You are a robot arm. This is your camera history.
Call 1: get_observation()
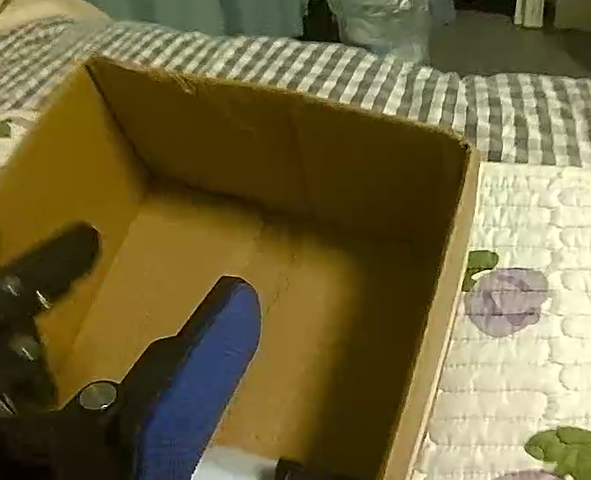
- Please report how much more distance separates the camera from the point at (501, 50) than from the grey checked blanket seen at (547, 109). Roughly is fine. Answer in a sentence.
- Relative to the camera, the point at (501, 50) is deeper than the grey checked blanket seen at (547, 109) by 1389 millimetres.
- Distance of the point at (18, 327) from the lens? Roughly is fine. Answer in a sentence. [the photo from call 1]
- The image puts the point at (18, 327) at a depth of 135 millimetres.
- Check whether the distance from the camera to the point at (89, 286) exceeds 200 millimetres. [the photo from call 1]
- Yep.
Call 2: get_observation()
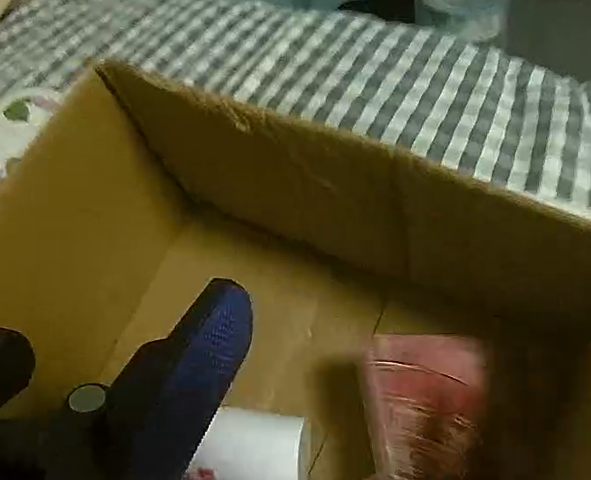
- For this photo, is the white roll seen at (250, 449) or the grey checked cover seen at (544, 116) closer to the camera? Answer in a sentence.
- Of the white roll seen at (250, 449) and the grey checked cover seen at (544, 116), the one in front from the camera's view is the white roll.
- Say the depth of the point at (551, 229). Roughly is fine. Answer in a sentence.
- From the viewpoint of this photo, the point at (551, 229) is 140 millimetres away.
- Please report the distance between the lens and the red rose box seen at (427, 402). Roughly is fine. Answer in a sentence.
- The red rose box seen at (427, 402) lies at roughly 203 millimetres from the camera.
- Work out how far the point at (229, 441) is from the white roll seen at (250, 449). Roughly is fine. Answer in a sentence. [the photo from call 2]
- The white roll seen at (250, 449) lies at a distance from the point at (229, 441) of about 9 millimetres.
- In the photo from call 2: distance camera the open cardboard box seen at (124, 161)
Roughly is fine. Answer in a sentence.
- The image puts the open cardboard box seen at (124, 161) at a depth of 237 millimetres.
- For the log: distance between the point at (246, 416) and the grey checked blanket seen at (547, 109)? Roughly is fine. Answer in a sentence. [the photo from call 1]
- Going straight from the point at (246, 416) to the grey checked blanket seen at (547, 109) covers 288 millimetres.
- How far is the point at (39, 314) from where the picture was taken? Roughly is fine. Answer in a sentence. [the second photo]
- The camera is separated from the point at (39, 314) by 222 millimetres.
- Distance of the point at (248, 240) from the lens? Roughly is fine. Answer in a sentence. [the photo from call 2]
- The camera is separated from the point at (248, 240) by 276 millimetres.
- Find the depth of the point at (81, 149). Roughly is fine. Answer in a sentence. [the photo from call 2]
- The point at (81, 149) sits 213 millimetres from the camera.
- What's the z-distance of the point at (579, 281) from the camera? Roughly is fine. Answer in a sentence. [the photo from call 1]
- The z-distance from the camera to the point at (579, 281) is 270 millimetres.
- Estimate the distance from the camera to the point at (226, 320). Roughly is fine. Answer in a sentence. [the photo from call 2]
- In camera coordinates, the point at (226, 320) has a depth of 110 millimetres.
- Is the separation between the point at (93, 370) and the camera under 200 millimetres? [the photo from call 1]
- Nope.
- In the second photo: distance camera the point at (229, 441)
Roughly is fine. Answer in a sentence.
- From where the picture was taken, the point at (229, 441) is about 208 millimetres away.
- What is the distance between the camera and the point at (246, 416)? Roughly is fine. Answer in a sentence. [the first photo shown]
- The camera sees the point at (246, 416) at a depth of 281 millimetres.
